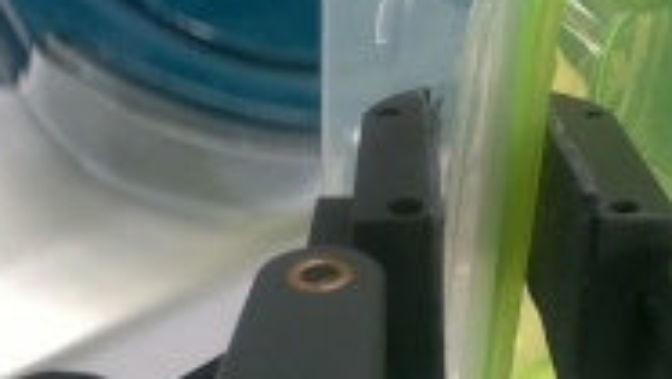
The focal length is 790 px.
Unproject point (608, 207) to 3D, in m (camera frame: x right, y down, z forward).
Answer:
(0.029, 0.002, 0.080)

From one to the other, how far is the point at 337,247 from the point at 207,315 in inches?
6.12

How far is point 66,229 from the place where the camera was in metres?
0.228

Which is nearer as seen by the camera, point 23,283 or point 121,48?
point 121,48

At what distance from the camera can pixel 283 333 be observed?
69mm

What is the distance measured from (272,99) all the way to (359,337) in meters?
0.130

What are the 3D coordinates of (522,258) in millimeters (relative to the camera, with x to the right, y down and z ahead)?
(25, 9, 102)

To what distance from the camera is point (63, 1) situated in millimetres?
185

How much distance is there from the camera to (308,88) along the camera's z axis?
0.197 meters

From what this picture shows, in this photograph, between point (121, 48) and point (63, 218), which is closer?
point (121, 48)

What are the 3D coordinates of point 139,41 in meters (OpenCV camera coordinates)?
(-0.045, -0.034, 0.187)

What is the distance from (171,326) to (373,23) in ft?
0.371

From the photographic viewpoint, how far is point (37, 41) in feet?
0.586

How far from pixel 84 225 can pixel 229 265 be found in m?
0.041

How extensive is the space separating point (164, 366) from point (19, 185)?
0.066 metres

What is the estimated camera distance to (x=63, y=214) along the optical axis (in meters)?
0.230

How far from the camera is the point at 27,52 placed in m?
0.181

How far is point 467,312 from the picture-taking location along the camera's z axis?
10.7cm

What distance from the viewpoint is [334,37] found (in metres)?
0.159

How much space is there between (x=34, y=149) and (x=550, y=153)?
184 mm
